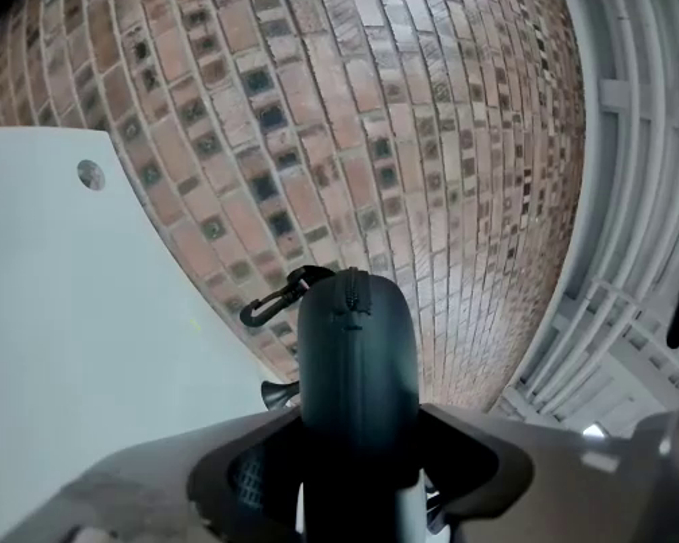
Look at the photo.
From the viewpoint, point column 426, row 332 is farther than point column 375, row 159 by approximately 280 mm.
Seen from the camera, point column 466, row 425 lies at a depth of 62 mm.
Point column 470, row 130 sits 411 mm from the camera.
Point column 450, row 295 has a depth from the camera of 636 mm.
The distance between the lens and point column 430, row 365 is 801 mm.
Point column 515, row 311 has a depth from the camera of 855 mm.
